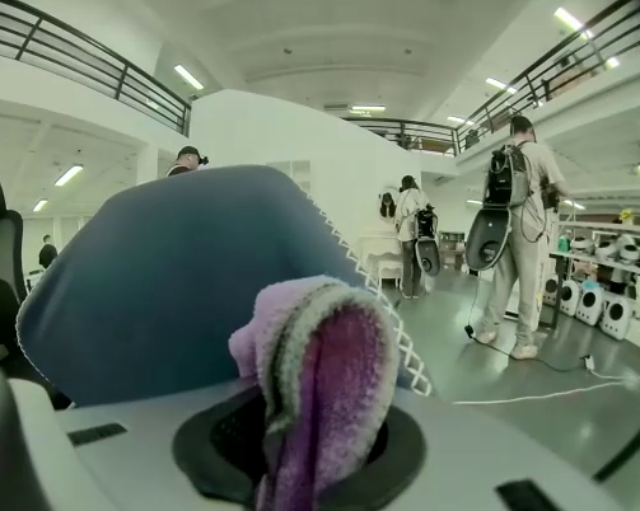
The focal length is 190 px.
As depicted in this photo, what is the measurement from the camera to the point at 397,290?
8.077 ft

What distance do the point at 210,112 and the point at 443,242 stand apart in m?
6.566

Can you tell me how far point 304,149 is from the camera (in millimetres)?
2624

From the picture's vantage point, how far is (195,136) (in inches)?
105.76

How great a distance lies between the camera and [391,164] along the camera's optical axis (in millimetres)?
2677

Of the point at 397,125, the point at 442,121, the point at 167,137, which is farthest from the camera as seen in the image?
the point at 442,121

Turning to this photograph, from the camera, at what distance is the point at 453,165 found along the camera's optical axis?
3.852 metres

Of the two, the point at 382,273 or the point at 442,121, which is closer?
the point at 382,273

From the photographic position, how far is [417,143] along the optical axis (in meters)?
4.098

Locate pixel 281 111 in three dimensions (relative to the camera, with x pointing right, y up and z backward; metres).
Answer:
(-0.547, 2.228, -2.591)

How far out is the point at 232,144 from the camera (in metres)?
2.643

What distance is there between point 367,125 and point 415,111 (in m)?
3.218

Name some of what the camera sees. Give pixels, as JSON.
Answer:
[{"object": "cloth", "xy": [325, 389]}, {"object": "blue chair", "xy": [152, 299]}]

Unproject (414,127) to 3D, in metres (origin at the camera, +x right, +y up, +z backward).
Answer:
(2.331, 3.199, -4.154)

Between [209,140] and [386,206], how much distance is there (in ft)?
9.788

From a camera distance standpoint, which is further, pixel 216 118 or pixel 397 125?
pixel 397 125

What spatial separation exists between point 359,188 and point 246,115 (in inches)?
83.83

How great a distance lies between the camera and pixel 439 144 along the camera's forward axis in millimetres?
4197
